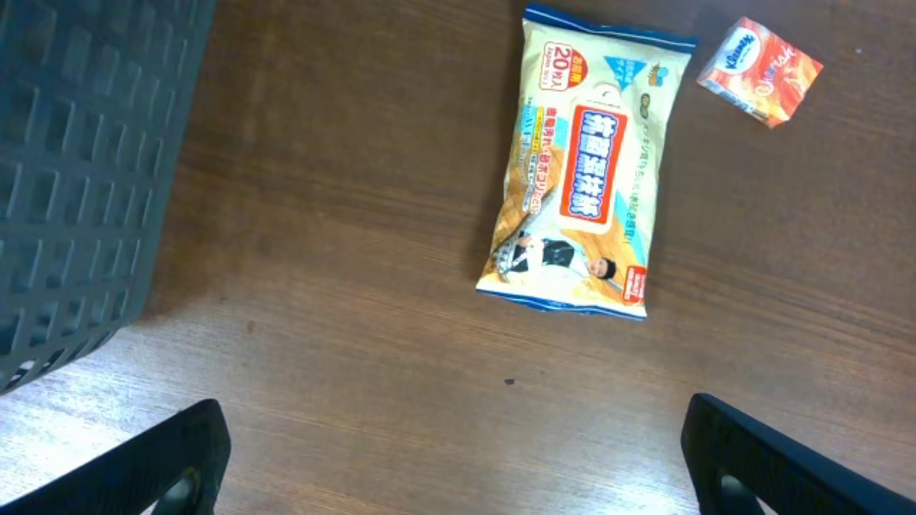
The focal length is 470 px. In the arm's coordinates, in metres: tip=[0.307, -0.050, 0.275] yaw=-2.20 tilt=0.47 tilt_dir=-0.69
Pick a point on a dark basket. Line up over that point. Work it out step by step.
Dark basket: at (88, 170)
Where the gripper would land: (446, 303)
Offset right in the image ≈ -0.202 m
Offset up in the image ≈ 0.083 m
Image right, in the arm's axes = (cos(yaw), sin(yaw)) = (cos(-2.20), sin(-2.20)) = (-0.589, -0.808)
Image up, in the arm's axes = (-sin(yaw), cos(yaw)) = (0.808, -0.589)
Move = offset right * image right + offset up * image up = -0.202 * (-0.589, -0.808) + 0.083 * (0.808, -0.589) = (0.186, 0.114) m
Goal = tip + move = (0.307, -0.050) + (0.186, 0.114) = (0.493, 0.064) m
Length of the move = sqrt(0.186^2 + 0.114^2) = 0.218 m
Lined up already (within 0.02 m)? 0.218 >= 0.02, so no
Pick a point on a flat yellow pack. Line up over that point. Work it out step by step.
Flat yellow pack: at (578, 186)
Where the gripper would land: (446, 303)
Offset right in the image ≈ 0.098 m
Offset up in the image ≈ 0.092 m
Image right, in the arm's axes = (cos(yaw), sin(yaw)) = (cos(-2.20), sin(-2.20)) = (-0.589, -0.808)
Image up, in the arm's axes = (-sin(yaw), cos(yaw)) = (0.808, -0.589)
Move = offset right * image right + offset up * image up = 0.098 * (-0.589, -0.808) + 0.092 * (0.808, -0.589) = (0.017, -0.133) m
Goal = tip + move = (0.307, -0.050) + (0.017, -0.133) = (0.324, -0.183) m
Length of the move = sqrt(0.017^2 + (-0.133)^2) = 0.134 m
Lined up already (within 0.02 m)? 0.134 >= 0.02, so no
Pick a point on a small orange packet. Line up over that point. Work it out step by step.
Small orange packet: at (759, 70)
Where the gripper would land: (446, 303)
Offset right in the image ≈ 0.241 m
Offset up in the image ≈ 0.185 m
Image right, in the arm's axes = (cos(yaw), sin(yaw)) = (cos(-2.20), sin(-2.20)) = (-0.589, -0.808)
Image up, in the arm's axes = (-sin(yaw), cos(yaw)) = (0.808, -0.589)
Move = offset right * image right + offset up * image up = 0.241 * (-0.589, -0.808) + 0.185 * (0.808, -0.589) = (0.008, -0.304) m
Goal = tip + move = (0.307, -0.050) + (0.008, -0.304) = (0.315, -0.354) m
Length of the move = sqrt(0.008^2 + (-0.304)^2) = 0.304 m
Lined up already (within 0.02 m)? 0.304 >= 0.02, so no
